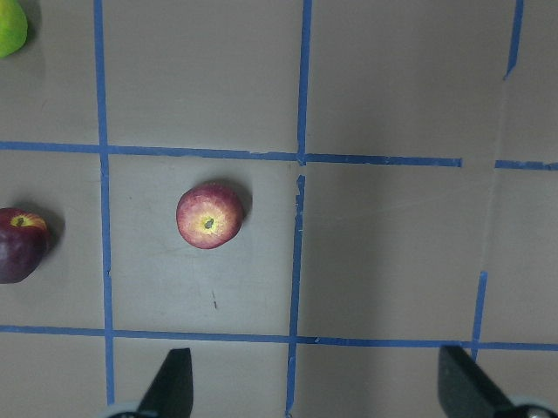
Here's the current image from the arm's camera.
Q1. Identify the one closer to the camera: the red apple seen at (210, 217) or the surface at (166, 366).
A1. surface at (166, 366)

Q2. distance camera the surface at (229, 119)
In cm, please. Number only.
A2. 48.6

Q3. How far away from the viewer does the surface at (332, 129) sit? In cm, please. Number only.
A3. 48.7

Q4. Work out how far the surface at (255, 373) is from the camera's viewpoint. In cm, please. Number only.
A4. 54.1

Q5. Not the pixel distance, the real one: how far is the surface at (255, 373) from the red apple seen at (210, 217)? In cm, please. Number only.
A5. 23.7

